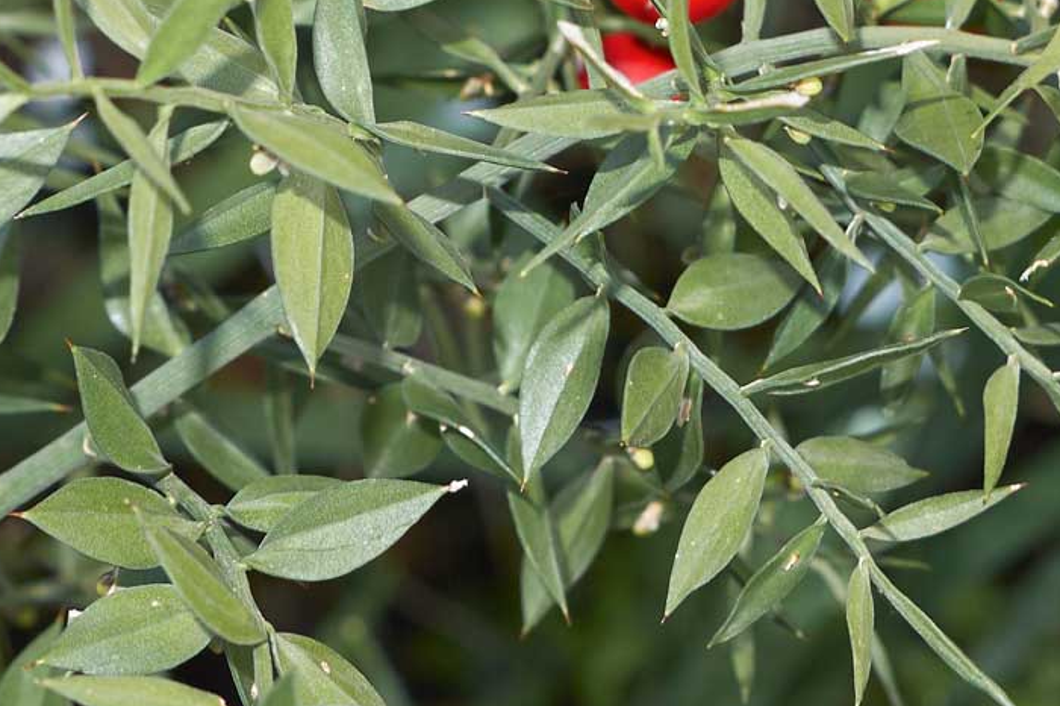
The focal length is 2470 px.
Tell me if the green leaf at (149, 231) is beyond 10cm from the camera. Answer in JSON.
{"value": true}
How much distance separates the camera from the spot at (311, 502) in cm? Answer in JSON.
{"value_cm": 17.2}
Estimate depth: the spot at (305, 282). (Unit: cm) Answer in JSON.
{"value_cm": 16.2}
